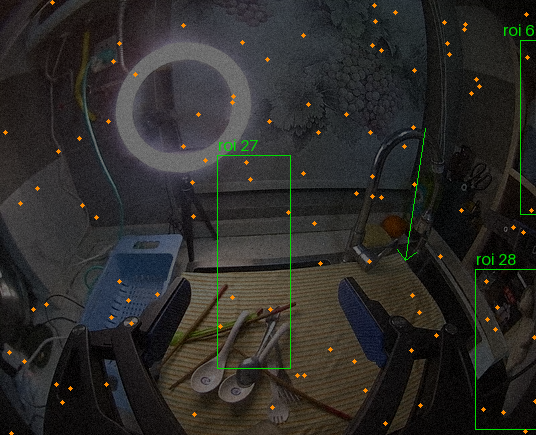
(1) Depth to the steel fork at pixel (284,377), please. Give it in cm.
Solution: approx. 25 cm
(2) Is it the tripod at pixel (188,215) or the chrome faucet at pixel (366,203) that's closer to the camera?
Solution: the chrome faucet
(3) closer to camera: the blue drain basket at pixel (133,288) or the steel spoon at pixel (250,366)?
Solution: the steel spoon
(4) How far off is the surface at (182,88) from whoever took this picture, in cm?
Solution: approx. 39 cm
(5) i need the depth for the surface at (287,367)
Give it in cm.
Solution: approx. 26 cm
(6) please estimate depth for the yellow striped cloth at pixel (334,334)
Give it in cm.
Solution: approx. 30 cm
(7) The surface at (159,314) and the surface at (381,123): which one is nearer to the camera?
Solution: the surface at (159,314)
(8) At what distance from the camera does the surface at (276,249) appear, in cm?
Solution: approx. 54 cm
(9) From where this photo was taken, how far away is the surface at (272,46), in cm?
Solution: approx. 35 cm
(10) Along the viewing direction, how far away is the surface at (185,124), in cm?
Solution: approx. 45 cm
